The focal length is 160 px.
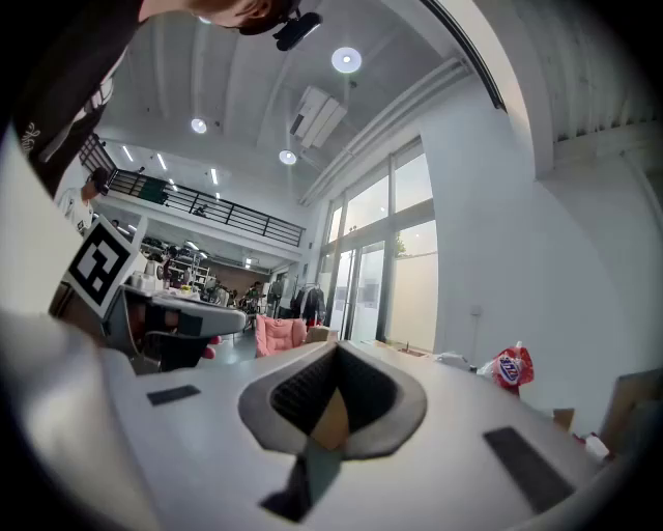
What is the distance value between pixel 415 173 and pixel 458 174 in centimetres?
113.9

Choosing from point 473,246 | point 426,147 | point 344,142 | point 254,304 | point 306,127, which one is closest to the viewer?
point 473,246

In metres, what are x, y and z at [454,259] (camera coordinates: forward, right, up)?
(1.372, 1.172, 0.042)

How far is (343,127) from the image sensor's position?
317.0 centimetres

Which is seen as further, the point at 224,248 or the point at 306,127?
the point at 224,248

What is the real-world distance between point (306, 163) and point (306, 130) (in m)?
1.057

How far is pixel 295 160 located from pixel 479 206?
455.1 cm

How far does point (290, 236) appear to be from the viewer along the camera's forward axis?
16.273 feet

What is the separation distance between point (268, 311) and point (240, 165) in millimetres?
4589

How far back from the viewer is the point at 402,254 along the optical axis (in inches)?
92.80

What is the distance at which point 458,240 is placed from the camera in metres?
1.374

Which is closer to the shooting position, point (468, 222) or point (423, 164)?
point (468, 222)

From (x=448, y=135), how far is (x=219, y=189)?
5548mm

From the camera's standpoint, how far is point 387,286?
2367 mm

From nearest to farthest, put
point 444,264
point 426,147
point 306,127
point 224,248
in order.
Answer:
point 444,264, point 426,147, point 306,127, point 224,248

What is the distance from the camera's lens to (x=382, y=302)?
92.58 inches

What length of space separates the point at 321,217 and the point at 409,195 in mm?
3023

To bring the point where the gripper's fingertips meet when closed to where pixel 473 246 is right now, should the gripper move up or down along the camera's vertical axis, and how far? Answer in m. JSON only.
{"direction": "up", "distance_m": 0.223}

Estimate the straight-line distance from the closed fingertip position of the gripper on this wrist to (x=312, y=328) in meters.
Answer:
1.151

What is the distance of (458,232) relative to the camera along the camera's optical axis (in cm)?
138.6

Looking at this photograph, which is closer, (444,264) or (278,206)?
(444,264)

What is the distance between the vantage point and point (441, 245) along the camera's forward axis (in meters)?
1.519

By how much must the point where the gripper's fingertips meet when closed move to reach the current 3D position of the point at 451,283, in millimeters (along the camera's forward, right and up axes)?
(1235, 1118, -142)

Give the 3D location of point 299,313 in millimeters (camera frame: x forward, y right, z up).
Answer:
(3284, -846, -1094)

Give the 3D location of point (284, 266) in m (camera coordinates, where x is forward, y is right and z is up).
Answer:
(5.604, -2.005, -0.079)

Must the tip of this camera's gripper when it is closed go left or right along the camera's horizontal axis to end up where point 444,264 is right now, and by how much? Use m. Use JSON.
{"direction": "right", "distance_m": 1.113}

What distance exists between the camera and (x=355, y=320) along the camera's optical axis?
274.6 cm
